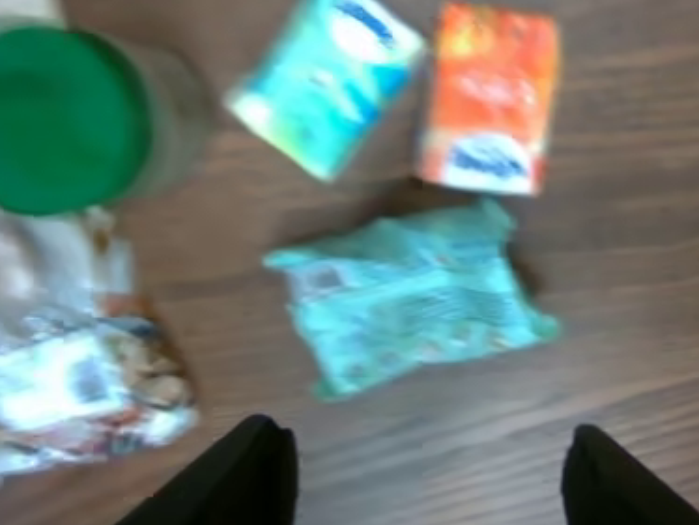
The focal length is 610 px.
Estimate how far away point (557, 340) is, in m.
0.308
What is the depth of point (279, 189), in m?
0.290
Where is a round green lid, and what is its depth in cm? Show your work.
Position in the image: (45, 103)
Endpoints: (47, 27), (47, 213)
Apparent size = 213 - 27 = 186 px
Actual size ≈ 6.1 cm
Distance from the camera = focal length * actual size / apparent size = 610 * 6.1 / 186 = 20.0 cm
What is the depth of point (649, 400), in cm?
31.6
